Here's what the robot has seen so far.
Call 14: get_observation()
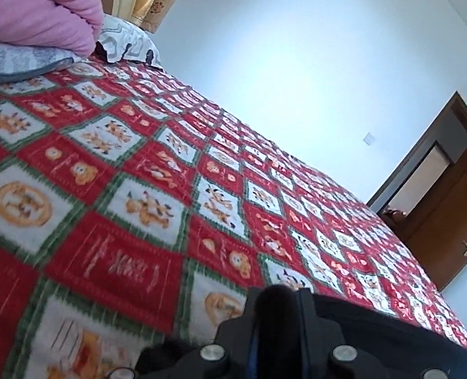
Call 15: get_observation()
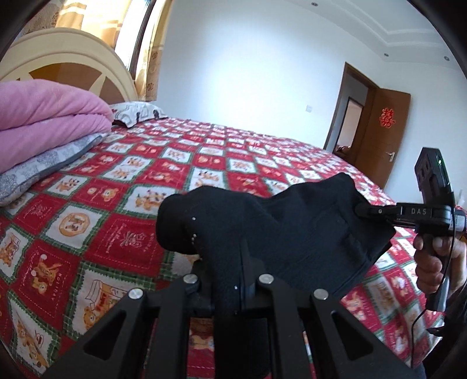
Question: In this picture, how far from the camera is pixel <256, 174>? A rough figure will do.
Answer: The estimated depth of pixel <256, 174> from the camera is 0.5 m.

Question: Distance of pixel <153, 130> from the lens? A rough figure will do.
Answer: Pixel <153, 130> lies at roughly 0.7 m from the camera.

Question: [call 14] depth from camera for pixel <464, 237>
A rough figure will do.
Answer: The depth of pixel <464, 237> is 2.2 m.

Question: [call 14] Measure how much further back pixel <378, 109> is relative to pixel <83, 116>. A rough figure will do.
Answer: With pixel <83, 116> set to zero depth, pixel <378, 109> sits at 1.9 m.

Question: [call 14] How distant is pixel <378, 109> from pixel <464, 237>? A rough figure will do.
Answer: The distance separating pixel <464, 237> and pixel <378, 109> is roughly 1.5 m.

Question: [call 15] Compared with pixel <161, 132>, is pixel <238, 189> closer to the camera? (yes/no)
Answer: yes

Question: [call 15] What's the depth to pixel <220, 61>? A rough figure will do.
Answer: From the lens, pixel <220, 61> is about 1.7 m away.

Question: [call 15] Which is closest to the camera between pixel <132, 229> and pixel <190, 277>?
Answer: Of pixel <190, 277> and pixel <132, 229>, the one nearer the lens is pixel <190, 277>.

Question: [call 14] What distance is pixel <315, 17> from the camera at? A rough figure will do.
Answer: From the look of it, pixel <315, 17> is 2.0 m from the camera.

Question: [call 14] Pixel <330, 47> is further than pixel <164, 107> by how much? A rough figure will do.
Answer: The distance from the camera to pixel <330, 47> exceeds that to pixel <164, 107> by 1.4 m.

